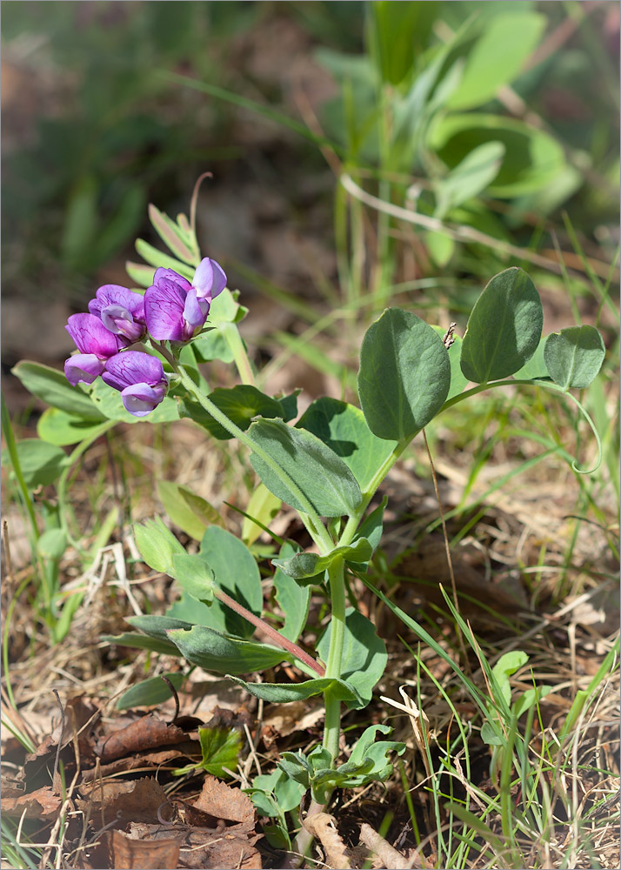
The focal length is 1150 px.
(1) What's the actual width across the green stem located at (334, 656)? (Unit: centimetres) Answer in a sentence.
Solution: The green stem located at (334, 656) is roughly 0.3 centimeters across.
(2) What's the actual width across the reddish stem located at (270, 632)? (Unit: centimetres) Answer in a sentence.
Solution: The reddish stem located at (270, 632) is roughly 0.3 centimeters across.
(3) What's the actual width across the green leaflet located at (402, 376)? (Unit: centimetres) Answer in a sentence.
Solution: The green leaflet located at (402, 376) is roughly 2.3 centimeters across.
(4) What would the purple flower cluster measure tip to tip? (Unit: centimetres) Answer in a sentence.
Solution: Measured along its longest side, the purple flower cluster is about 4.8 centimeters.
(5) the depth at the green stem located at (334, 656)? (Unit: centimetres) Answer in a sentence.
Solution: The depth at the green stem located at (334, 656) is 30.6 centimeters.
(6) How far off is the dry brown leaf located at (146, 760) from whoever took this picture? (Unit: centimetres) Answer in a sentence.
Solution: By my estimate, the dry brown leaf located at (146, 760) is 33.9 centimeters from the camera.
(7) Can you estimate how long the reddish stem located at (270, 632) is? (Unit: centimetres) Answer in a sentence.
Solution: Physically, the reddish stem located at (270, 632) is about 3.7 centimeters in length.
